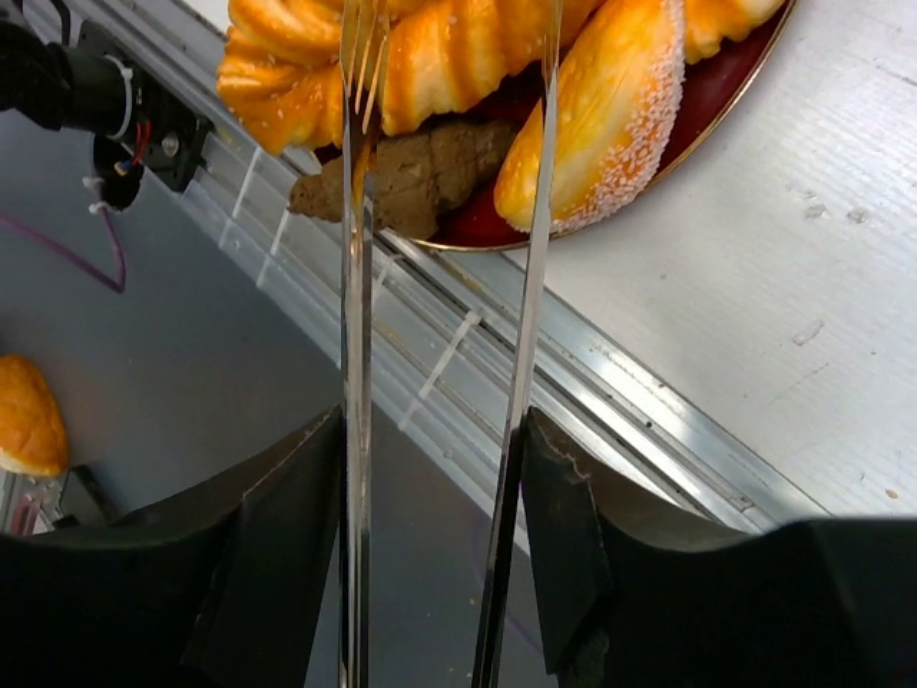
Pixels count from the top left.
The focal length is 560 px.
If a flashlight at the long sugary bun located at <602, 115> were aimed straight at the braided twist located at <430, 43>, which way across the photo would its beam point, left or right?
Left.
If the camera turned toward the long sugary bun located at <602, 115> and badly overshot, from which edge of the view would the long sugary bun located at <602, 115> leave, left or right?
Left.
